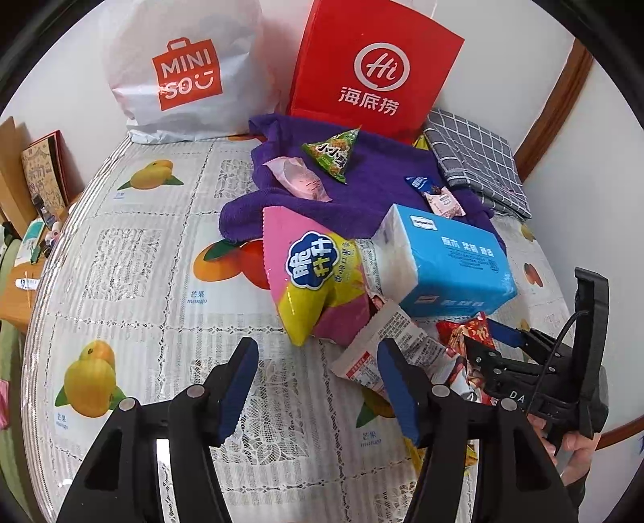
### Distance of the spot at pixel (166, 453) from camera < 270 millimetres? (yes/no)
yes

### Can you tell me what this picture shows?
Black gripper jaws reach over a table with a fruit-patterned cover, where snack packets, a blue box, a purple cloth and two shopping bags are laid out.

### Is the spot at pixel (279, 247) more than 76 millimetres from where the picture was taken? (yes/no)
yes

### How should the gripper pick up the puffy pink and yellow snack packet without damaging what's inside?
Pinch it gently by a flat sealed edge rather than squeezing the puffed-up middle.

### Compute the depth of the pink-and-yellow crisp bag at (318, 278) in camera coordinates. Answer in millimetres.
I'd estimate 156 millimetres.

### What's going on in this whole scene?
A table with a fruit-print cover holds a pile of colourful snack packets and a blue and white box on and around a purple cloth, with a white Miniso bag and a red bag standing at the back. Two black grippers reach in from the near side, and a hand is visible holding the one on the right. It looks as though someone is about to handle or sort the items.

